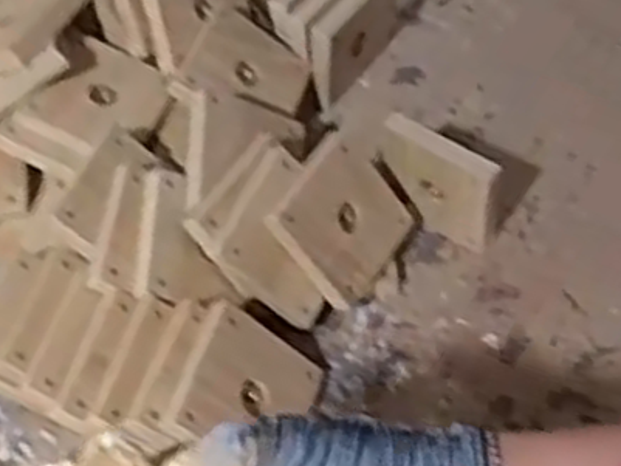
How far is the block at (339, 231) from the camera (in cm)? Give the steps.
Endpoints: (381, 173), (301, 268)
True span: about 8.1 cm
Span in pixels = sqrt((381 - 301)^2 + (268 - 173)^2) = 124 px
Focal length: about 1050 px
Depth = focal length * true span / span in pixels = 1050 * 8.1 / 124 = 68.6 cm
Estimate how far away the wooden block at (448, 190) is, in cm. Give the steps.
Endpoints: (380, 155), (495, 212)
True span: about 8.8 cm
Span in pixels = sqrt((495 - 380)^2 + (212 - 155)^2) = 128 px
Depth = focal length * true span / span in pixels = 1050 * 8.8 / 128 = 72.2 cm
